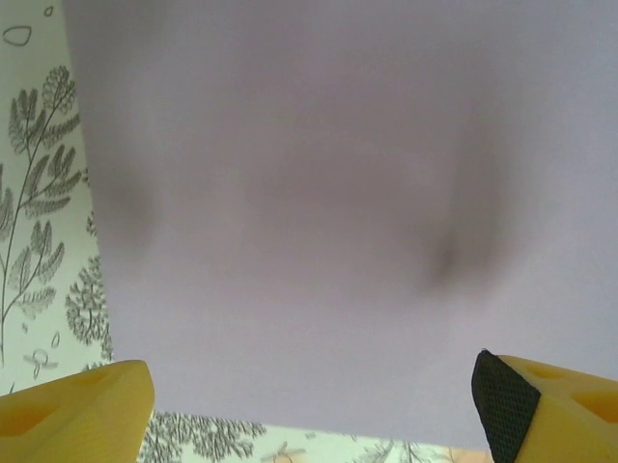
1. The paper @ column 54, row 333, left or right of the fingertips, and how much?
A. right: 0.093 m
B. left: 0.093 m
B.
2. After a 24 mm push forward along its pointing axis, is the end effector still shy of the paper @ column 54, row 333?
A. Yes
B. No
A.
